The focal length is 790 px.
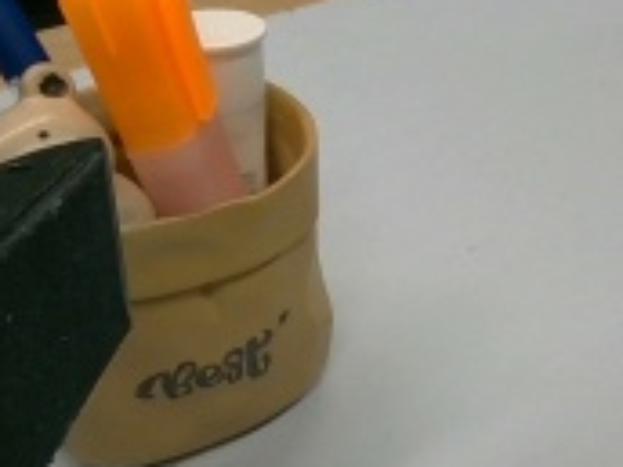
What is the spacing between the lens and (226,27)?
0.194m

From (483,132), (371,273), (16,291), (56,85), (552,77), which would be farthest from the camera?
(552,77)

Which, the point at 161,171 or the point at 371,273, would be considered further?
the point at 371,273

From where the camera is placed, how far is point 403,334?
0.245 m

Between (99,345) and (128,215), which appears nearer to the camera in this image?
(99,345)

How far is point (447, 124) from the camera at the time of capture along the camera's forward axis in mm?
340

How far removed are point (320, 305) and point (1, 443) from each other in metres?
0.143

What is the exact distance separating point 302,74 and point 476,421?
215mm

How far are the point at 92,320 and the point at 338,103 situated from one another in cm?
28.2

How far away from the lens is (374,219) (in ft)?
0.957

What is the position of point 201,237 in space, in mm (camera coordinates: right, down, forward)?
(-23, 1, 173)

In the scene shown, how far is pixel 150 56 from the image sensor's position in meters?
0.158

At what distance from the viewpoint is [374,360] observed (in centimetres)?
23.8

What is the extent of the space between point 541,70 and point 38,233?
33.9 centimetres

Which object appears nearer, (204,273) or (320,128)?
(204,273)

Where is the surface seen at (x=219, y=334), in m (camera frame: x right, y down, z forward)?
(-0.021, 0.024, 0.188)

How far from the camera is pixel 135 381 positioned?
18.9 centimetres

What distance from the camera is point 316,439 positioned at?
8.55 inches

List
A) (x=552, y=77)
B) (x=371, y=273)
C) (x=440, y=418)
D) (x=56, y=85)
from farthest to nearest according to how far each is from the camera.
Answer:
1. (x=552, y=77)
2. (x=371, y=273)
3. (x=440, y=418)
4. (x=56, y=85)

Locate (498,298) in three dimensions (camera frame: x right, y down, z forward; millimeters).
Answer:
(62, 21, 255)

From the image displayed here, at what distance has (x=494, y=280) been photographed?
0.262m

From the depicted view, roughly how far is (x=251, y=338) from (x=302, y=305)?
1.7 cm
